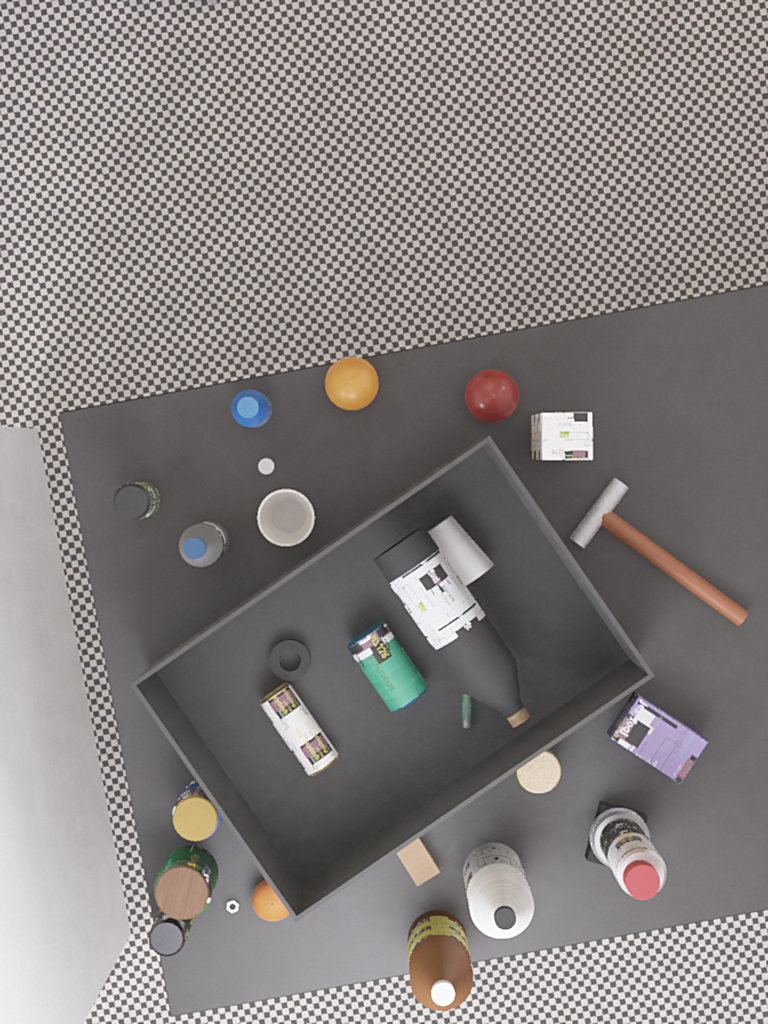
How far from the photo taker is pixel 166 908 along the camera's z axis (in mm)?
2913

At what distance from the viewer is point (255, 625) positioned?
119.84 inches

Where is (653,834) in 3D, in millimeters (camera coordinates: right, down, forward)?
(400, 478, 3056)

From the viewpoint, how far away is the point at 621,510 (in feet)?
9.981

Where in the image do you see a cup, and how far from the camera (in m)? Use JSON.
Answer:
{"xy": [285, 517], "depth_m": 3.038}

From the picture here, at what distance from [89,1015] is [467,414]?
1443 mm

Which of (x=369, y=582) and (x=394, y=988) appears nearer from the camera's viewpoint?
(x=369, y=582)

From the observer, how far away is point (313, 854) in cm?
305.4

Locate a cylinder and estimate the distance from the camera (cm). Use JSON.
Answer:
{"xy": [641, 879], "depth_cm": 270.2}

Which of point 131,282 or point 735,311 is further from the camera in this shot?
point 131,282

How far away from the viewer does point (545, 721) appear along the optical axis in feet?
9.877

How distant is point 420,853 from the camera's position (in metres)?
3.027

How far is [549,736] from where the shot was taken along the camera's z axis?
287.6 cm

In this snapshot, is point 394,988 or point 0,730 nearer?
point 0,730

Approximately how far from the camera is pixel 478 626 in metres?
2.916

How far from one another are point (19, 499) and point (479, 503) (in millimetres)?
839

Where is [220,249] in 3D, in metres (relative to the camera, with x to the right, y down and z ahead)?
(-0.295, -0.474, 3.719)

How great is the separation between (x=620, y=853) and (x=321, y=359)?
128.0 centimetres

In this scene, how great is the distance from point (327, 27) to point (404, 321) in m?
0.546
